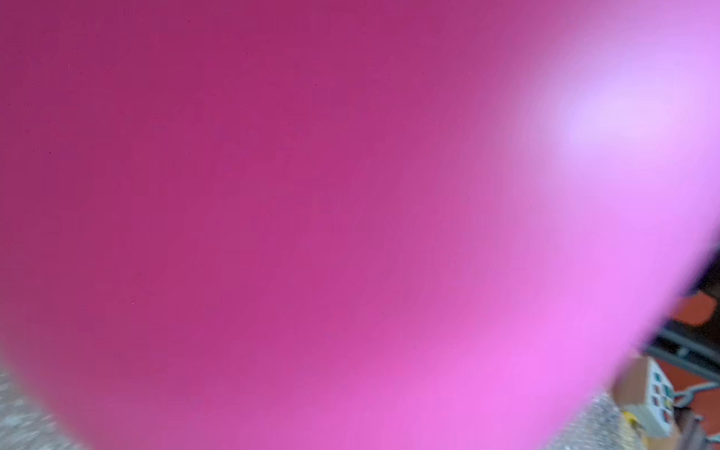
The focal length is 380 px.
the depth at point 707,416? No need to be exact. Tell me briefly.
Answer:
I'd say 670 mm.
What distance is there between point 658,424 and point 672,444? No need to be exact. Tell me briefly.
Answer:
Straight line: 119 mm.
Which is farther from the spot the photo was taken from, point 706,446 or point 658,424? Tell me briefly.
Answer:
Point 706,446 is more distant.
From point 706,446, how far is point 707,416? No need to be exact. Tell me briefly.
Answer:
Close to 48 mm.
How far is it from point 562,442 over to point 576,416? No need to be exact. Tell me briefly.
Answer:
Just about 47 mm.
